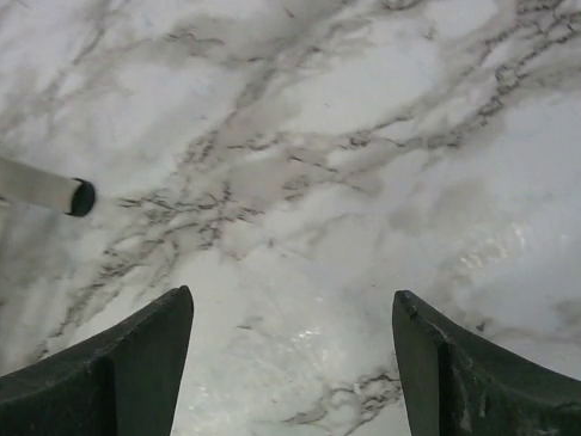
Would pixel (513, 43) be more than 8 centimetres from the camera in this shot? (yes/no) Yes.
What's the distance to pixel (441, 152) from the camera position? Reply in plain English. Seen from the camera, pixel (441, 152) lies at a depth of 20.9 centimetres.
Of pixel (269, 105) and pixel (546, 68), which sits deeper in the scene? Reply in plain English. Depth comparison of pixel (269, 105) and pixel (546, 68): the farther is pixel (269, 105).
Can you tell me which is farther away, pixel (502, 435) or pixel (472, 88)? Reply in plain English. From the camera's viewpoint, the farther of pixel (502, 435) and pixel (472, 88) is pixel (472, 88).
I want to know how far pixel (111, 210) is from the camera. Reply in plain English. The depth at pixel (111, 210) is 28.1 centimetres.
